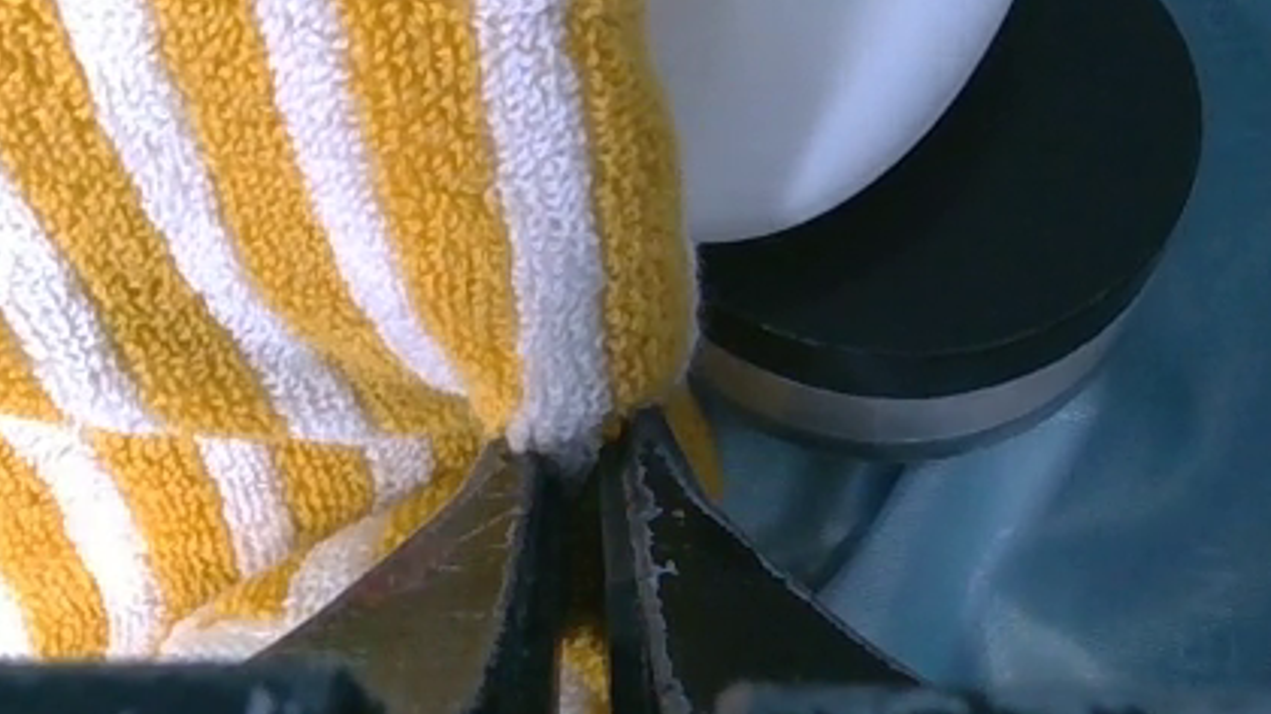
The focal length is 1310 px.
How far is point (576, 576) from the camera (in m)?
0.09
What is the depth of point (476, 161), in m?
0.11
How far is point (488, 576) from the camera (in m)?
0.09
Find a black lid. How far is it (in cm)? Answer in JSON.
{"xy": [969, 270], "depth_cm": 12.8}
